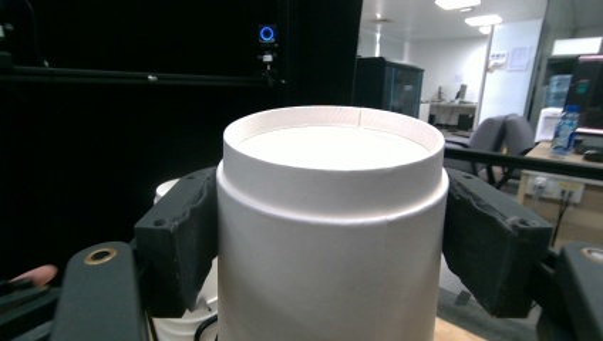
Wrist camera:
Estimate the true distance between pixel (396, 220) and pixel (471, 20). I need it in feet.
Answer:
17.8 feet
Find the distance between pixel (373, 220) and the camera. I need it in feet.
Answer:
0.2 feet
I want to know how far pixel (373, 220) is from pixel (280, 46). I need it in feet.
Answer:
4.9 feet
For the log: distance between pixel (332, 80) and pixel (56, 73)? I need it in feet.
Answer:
3.3 feet
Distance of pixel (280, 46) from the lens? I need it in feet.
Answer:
4.7 feet
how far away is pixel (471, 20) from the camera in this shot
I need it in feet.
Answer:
14.5 feet
